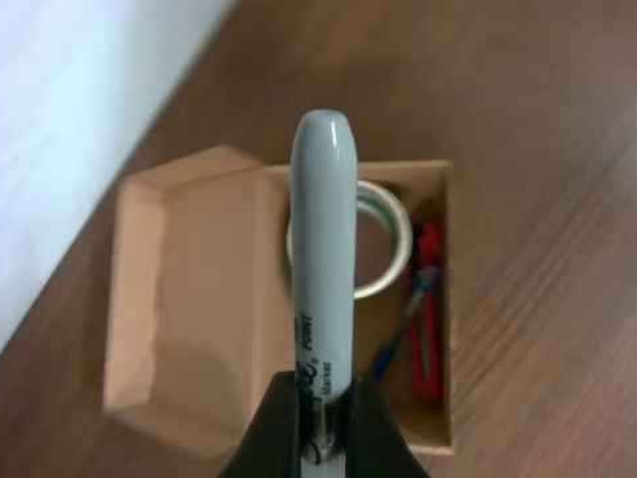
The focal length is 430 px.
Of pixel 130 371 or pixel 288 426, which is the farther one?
pixel 130 371

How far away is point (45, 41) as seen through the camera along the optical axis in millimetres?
326

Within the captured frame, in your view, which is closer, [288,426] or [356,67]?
[288,426]

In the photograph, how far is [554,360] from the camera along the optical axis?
0.36 meters

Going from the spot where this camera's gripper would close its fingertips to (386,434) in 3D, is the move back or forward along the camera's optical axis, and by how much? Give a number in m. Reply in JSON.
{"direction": "back", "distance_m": 0.030}

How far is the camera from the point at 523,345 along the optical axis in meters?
0.36

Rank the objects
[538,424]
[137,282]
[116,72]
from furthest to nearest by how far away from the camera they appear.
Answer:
[137,282] > [116,72] > [538,424]

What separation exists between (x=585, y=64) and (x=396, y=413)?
14.19 inches

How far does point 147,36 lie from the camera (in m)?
0.40

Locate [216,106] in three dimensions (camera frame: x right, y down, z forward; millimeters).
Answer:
(-109, -142, 466)

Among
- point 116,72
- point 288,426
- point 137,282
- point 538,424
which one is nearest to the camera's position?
point 288,426

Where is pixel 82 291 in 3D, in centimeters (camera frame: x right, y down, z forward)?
(-25.4, 5.7, 46.8)

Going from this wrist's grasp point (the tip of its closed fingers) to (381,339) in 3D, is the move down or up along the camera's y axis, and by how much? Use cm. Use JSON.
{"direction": "down", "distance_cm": 5.7}

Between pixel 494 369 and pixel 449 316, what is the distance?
6.0cm

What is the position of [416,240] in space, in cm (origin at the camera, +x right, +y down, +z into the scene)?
(8.9, 0.2, 39.1)

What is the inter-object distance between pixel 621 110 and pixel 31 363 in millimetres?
640

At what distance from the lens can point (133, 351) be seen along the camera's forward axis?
41.9cm

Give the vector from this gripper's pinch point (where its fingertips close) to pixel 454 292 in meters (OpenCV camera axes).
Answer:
(0.121, 0.014, 0.289)

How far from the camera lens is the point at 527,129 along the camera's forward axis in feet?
1.29

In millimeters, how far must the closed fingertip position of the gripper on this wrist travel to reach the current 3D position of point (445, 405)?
303

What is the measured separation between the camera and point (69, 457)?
17.40 inches

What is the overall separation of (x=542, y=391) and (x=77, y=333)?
458 millimetres

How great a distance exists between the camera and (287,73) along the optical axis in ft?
1.49

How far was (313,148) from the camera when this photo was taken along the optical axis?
0.07 meters

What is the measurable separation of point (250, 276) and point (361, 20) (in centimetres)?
28.9

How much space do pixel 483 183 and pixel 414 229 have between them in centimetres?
7.6
